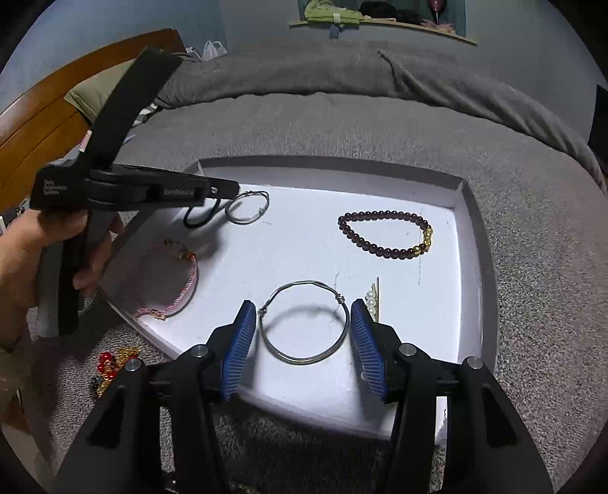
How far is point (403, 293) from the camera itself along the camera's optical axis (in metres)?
0.140

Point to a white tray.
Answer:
[475,236]

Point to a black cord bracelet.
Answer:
[198, 220]

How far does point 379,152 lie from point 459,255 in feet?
0.574

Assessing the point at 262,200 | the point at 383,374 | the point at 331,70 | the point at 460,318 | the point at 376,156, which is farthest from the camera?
the point at 331,70

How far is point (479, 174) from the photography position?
223 mm

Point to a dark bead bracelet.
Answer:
[384, 236]

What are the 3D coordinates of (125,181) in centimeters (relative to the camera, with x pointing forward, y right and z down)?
(9.2, -9.1, -3.5)

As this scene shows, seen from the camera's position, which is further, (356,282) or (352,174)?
(352,174)

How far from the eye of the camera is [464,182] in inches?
6.19

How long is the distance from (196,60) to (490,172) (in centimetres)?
140.6

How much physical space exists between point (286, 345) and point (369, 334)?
0.062 m

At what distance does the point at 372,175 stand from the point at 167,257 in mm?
204

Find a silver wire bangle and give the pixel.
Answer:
(247, 207)

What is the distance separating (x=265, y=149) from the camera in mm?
315

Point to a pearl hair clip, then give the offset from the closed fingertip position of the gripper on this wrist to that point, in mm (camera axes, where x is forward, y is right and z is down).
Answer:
(372, 298), offset (13, 44, -5)

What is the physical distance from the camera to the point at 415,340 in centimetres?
11.9

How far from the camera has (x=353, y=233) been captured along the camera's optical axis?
178mm

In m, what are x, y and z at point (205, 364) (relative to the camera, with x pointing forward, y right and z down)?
(0.067, -0.032, 0.039)

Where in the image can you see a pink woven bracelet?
(179, 281)

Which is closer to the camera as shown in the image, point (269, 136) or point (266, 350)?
point (266, 350)

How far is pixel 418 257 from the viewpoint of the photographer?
15.7 cm

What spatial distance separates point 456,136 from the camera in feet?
0.974
